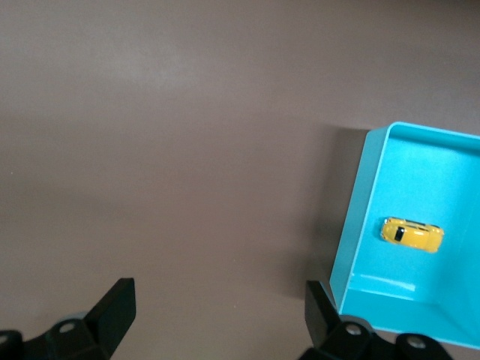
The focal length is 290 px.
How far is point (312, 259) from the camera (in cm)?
54.6
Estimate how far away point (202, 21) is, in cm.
49.1
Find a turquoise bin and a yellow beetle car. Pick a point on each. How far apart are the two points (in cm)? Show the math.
Turquoise bin: at (418, 172), depth ≈ 51.3 cm
Yellow beetle car: at (418, 235), depth ≈ 49.9 cm
Difference in the image plane ≈ 11.0 cm
Depth difference = 51.3 − 49.9 = 1.4 cm
Distance = √(difference in the image plane² + depth difference²) = √(11.0² + 1.4²) = 11.1 cm
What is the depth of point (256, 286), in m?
0.558
